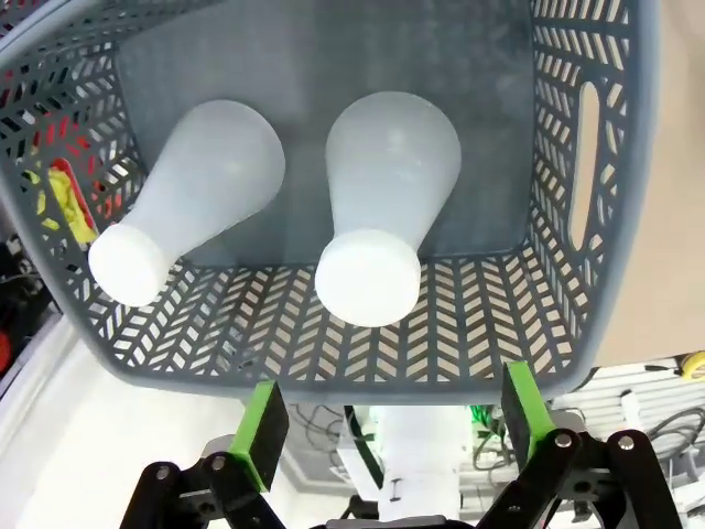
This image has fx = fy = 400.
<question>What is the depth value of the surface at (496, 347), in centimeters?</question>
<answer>approximately 22.1 cm</answer>
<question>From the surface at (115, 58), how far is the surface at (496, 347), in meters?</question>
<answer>approximately 0.325 m</answer>
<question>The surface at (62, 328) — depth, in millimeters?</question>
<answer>approximately 1311 mm</answer>
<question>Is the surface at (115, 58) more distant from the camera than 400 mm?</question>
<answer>no</answer>
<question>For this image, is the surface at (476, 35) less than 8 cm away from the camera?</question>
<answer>no</answer>
